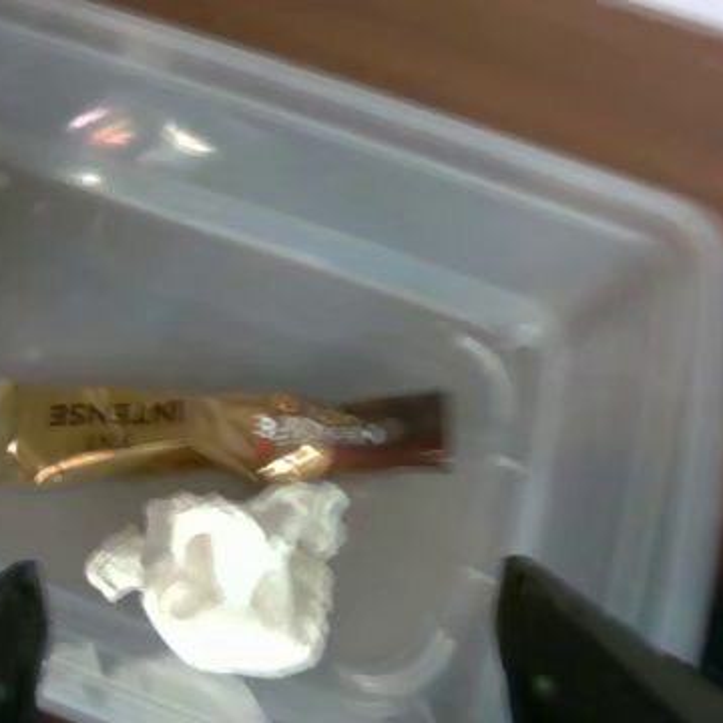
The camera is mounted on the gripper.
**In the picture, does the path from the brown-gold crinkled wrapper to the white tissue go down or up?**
Down

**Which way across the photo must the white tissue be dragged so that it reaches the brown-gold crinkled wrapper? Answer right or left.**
Left

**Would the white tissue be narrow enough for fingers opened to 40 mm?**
No

